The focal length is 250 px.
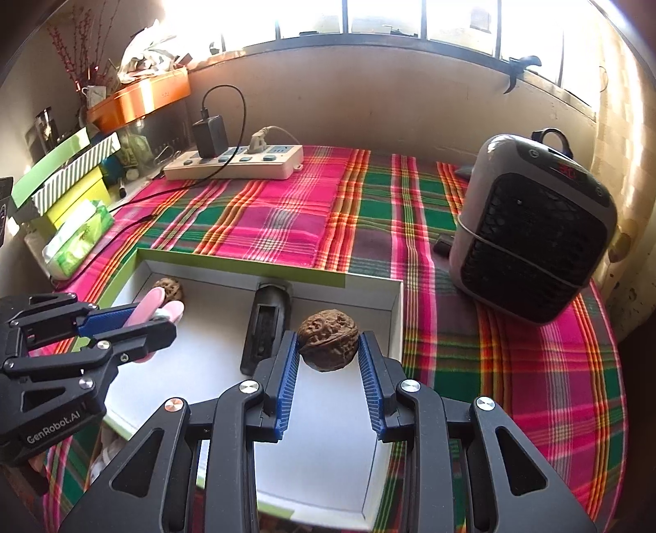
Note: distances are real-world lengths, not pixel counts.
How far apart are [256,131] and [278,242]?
1.257ft

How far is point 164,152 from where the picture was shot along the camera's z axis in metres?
0.443

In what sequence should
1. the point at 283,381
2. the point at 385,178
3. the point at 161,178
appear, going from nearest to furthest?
the point at 283,381
the point at 385,178
the point at 161,178

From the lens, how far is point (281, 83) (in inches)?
15.51

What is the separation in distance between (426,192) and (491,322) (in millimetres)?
196

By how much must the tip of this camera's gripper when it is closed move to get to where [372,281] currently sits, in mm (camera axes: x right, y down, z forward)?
(29, -32, 32)

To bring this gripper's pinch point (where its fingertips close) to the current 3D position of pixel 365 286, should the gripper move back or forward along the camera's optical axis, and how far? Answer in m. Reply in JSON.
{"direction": "forward", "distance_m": 0.037}

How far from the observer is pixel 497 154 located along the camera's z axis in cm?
11.4

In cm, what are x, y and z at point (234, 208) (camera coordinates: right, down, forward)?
(-11.0, -7.9, 28.1)

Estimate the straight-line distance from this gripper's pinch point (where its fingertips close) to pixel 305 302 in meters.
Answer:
0.064

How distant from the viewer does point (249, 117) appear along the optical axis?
456mm

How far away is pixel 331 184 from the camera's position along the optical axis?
315 mm

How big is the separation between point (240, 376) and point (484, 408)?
145 millimetres

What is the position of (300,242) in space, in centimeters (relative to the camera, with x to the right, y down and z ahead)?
(-2.4, -3.1, 23.9)

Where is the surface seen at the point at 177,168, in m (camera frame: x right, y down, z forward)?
(-0.260, -0.186, 0.356)

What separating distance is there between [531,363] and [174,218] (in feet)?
1.377

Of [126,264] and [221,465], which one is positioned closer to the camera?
[221,465]

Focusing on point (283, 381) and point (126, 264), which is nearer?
point (283, 381)

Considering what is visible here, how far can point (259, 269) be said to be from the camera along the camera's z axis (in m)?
0.178

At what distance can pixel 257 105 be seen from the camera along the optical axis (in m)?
0.434

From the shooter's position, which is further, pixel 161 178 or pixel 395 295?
pixel 161 178

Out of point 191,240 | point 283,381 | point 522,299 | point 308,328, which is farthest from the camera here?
point 191,240

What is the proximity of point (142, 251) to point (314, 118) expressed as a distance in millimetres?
405

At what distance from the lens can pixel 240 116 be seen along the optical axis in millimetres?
457

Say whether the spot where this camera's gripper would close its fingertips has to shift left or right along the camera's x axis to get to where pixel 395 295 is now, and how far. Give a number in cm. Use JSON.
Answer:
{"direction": "right", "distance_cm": 4.6}

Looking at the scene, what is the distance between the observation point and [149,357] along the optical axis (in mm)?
113

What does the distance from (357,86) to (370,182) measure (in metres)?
0.227
